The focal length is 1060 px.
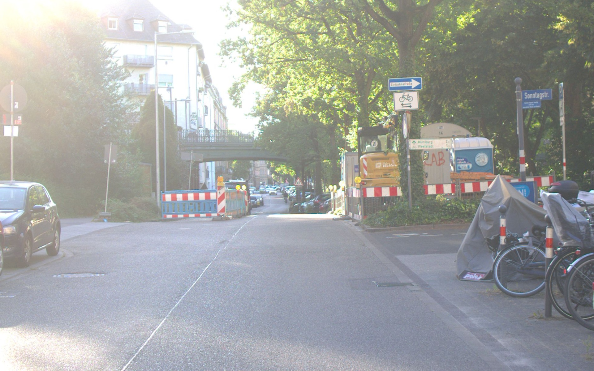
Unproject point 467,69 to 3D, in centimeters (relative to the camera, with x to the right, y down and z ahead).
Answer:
(688, -445, 4217)

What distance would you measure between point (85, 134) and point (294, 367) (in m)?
36.8

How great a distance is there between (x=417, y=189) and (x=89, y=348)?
1718 centimetres

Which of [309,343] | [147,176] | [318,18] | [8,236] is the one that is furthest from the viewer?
[147,176]

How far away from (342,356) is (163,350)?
1.55 m

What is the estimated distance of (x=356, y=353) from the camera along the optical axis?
8923 millimetres

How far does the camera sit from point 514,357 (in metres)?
8.90

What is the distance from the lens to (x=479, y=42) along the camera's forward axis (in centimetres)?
4306

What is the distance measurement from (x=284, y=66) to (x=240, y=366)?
34403mm

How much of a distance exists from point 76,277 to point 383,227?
10.3 metres

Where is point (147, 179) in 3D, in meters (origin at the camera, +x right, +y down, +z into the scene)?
(-7.31, -0.12, 52.34)

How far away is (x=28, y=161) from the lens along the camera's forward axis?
135 ft

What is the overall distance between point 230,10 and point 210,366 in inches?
1261

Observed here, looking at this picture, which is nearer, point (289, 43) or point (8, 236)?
point (8, 236)

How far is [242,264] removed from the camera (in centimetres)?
1726

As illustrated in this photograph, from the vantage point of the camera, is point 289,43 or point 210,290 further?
point 289,43

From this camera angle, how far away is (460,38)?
37.3 meters

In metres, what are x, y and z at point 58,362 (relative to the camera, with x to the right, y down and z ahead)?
(-1.92, 1.46, 8.61)

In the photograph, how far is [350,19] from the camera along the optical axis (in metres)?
41.0

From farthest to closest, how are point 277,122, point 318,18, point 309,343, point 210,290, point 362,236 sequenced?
1. point 277,122
2. point 318,18
3. point 362,236
4. point 210,290
5. point 309,343

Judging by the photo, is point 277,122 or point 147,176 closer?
point 147,176

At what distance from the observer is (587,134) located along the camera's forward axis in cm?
4809

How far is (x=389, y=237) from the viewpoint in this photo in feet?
76.5
